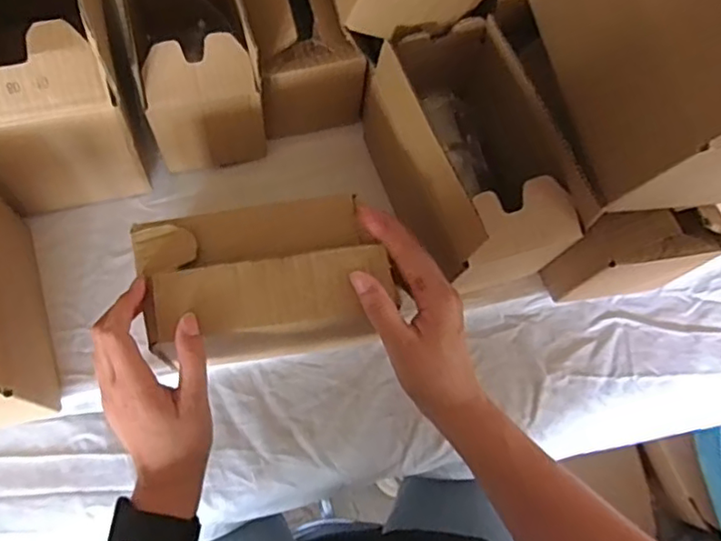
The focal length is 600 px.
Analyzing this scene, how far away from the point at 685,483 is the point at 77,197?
37.87 inches

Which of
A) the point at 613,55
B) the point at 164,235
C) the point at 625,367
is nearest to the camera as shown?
the point at 613,55

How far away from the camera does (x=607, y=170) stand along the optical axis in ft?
1.366

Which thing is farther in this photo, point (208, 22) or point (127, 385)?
point (208, 22)

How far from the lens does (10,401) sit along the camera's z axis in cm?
38.5

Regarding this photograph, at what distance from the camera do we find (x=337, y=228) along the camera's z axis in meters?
0.449

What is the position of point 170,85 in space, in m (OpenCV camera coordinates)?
(-0.151, -0.147, 0.447)

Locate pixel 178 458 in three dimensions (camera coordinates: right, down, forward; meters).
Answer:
(-0.122, 0.124, 0.396)

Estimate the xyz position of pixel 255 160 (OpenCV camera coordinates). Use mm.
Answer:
(-104, -107, 567)

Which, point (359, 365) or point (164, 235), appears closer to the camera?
point (164, 235)

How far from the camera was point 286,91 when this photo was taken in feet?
1.635

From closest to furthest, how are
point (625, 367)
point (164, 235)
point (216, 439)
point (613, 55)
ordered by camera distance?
point (613, 55) → point (164, 235) → point (216, 439) → point (625, 367)

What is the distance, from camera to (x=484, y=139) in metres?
0.541

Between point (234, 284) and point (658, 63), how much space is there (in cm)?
28.5

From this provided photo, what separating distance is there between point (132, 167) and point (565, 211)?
0.352m

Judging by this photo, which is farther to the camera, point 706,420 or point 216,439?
point 706,420

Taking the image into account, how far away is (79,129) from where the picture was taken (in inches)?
16.54

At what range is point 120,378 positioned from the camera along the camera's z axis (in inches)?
15.07

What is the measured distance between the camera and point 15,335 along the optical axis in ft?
1.374

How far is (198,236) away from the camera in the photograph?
0.431 metres

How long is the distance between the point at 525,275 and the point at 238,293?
0.903 feet

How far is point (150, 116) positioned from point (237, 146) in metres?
0.096

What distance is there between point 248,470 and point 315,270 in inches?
7.67
